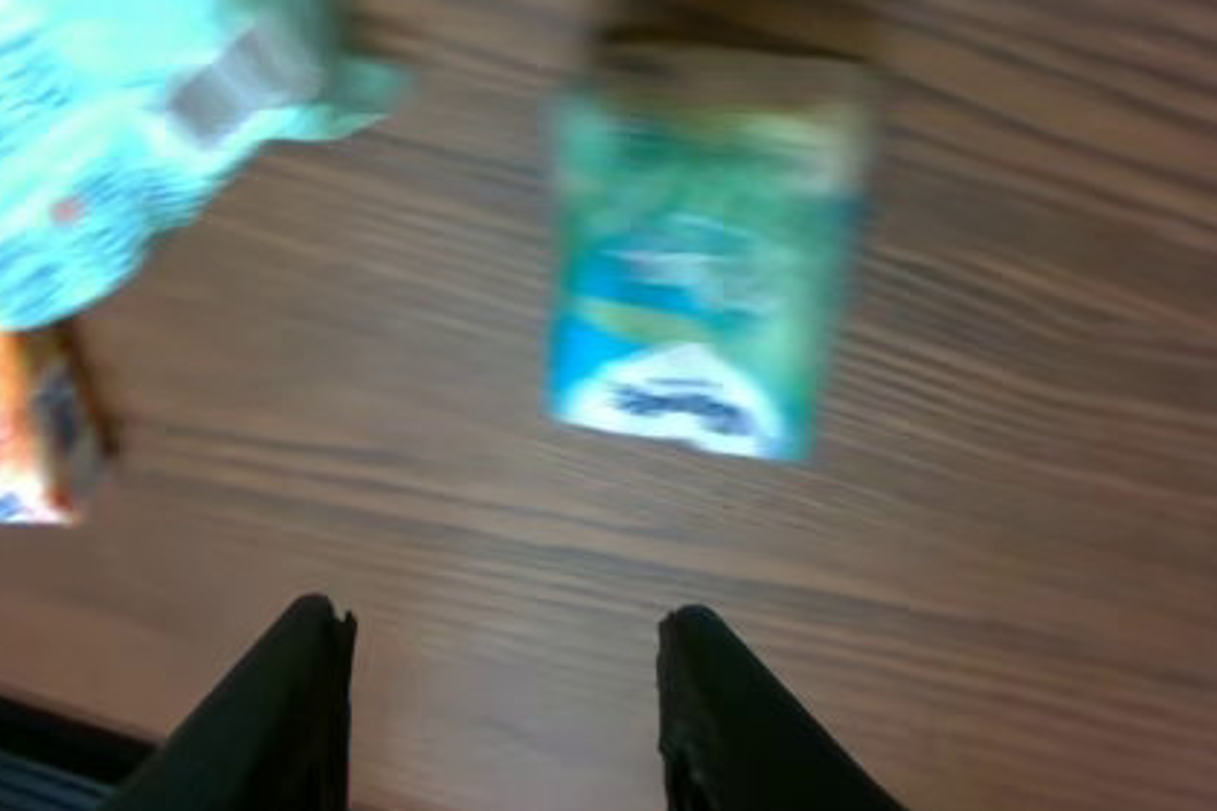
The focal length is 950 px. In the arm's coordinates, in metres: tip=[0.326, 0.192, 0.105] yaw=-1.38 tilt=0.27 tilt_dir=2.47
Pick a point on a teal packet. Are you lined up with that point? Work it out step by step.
Teal packet: pixel (715, 138)
Where the gripper would land: (631, 246)
Gap right in the image ≈ 0.011 m
Gap up in the image ≈ 0.020 m
Image right, in the arm's axes = (cos(yaw), sin(yaw)) = (cos(-1.38), sin(-1.38)) = (0.190, -0.982)
Image up, in the arm's axes = (-sin(yaw), cos(yaw)) = (0.982, 0.190)
Move = gap right × image right + gap up × image up = 0.011 × (0.190, -0.982) + 0.020 × (0.982, 0.190) = (0.022, -0.007) m
Goal = tip + move = (0.326, 0.192) + (0.022, -0.007) = (0.348, 0.185) m
Distance to move = √(0.022² + (-0.007)²) = 0.023 m
Lined up (within 0.02 m)? 0.023 ≥ 0.02, so no
